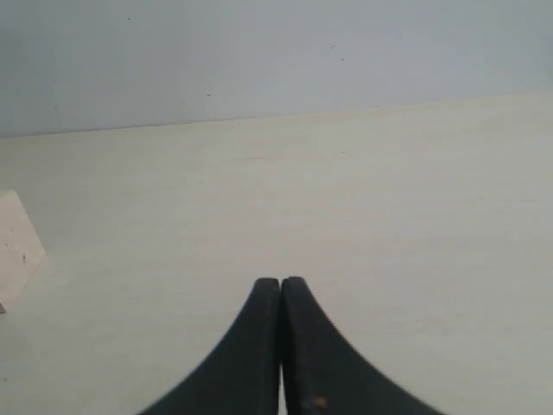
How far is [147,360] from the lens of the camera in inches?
12.87

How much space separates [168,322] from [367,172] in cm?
30.0

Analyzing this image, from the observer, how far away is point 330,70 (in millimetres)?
658

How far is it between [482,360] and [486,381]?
17mm

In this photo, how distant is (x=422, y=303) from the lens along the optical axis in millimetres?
351

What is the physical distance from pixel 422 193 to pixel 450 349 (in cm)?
20.8

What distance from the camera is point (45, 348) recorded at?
34.3 centimetres

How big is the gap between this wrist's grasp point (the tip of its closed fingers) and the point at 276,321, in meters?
0.028

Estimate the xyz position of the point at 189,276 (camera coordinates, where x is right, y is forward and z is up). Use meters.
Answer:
(-0.080, 0.399, -0.079)

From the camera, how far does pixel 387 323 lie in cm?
33.7

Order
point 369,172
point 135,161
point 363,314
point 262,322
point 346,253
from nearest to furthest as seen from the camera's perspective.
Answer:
point 262,322 < point 363,314 < point 346,253 < point 369,172 < point 135,161

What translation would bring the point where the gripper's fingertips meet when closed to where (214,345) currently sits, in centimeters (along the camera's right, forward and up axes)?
(-4.9, 21.2, -8.6)

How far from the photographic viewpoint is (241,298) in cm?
37.0

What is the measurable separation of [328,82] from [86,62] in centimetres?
37.0

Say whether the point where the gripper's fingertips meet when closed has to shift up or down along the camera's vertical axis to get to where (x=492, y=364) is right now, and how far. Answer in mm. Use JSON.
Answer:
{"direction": "down", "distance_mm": 88}

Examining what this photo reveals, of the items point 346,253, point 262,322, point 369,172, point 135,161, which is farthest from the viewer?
point 135,161

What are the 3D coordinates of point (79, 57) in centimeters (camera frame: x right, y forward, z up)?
(-29.3, 64.5, 20.1)

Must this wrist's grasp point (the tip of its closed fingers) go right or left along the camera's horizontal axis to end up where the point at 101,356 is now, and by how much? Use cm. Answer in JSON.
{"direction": "left", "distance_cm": 13.6}

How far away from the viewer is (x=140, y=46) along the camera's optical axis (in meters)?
0.635

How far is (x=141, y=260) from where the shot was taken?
0.424m

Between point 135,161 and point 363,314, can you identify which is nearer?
point 363,314

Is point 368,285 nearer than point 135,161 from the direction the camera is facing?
Yes

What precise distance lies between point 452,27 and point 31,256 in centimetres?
61.8

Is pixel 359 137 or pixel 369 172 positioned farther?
pixel 359 137

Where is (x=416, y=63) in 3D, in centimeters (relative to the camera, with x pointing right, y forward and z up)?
(21.5, 65.5, 19.6)

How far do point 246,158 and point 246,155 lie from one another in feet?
0.037

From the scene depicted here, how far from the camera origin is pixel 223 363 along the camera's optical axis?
0.075 m
